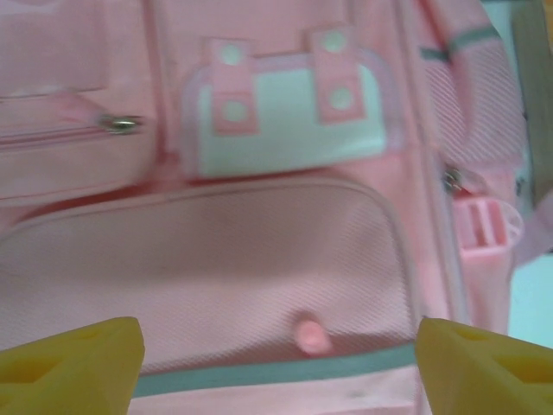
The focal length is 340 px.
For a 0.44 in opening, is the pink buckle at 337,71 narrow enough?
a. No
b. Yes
a
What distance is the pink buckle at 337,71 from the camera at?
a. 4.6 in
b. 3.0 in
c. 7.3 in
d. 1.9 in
c
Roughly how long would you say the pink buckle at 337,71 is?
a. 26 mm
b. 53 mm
b
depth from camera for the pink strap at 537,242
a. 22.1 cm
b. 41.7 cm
a
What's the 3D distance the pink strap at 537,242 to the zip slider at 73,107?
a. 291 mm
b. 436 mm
a
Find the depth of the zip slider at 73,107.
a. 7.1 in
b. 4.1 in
a
